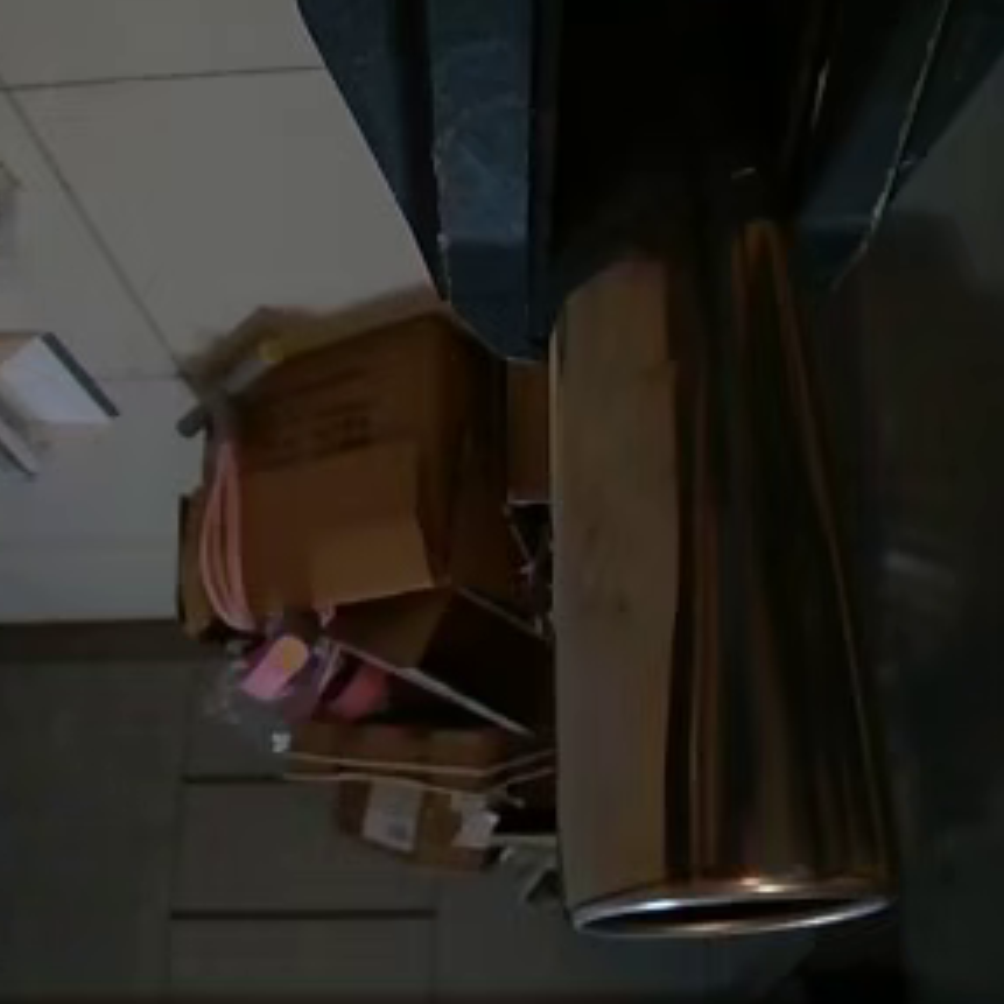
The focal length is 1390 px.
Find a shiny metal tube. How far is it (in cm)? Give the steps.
Location: (722, 760)
Endpoints: (556, 599), (841, 562)
Size in pixels = √((841 - 556)² + (599 - 562)²) = 287 px
Physical size ≈ 1.5 cm
Depth = focal length × physical size / size in pixels = 1390 × 1.5 / 287 = 7.3 cm
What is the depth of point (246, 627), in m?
1.555
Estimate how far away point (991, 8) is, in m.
0.072
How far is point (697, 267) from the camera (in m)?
0.077
